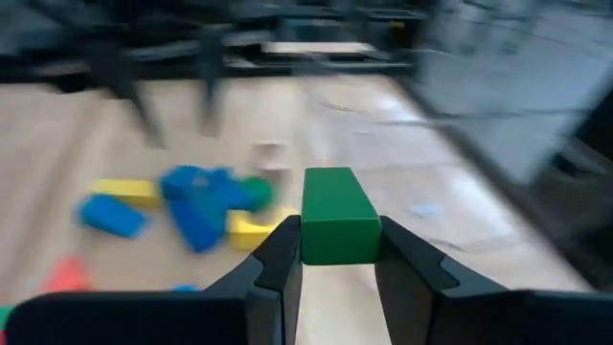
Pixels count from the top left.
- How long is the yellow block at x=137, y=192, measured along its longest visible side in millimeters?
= 74
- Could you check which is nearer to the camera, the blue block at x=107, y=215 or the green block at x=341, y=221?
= green block
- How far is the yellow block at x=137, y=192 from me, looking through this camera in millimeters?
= 345
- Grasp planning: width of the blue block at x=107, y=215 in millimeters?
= 32
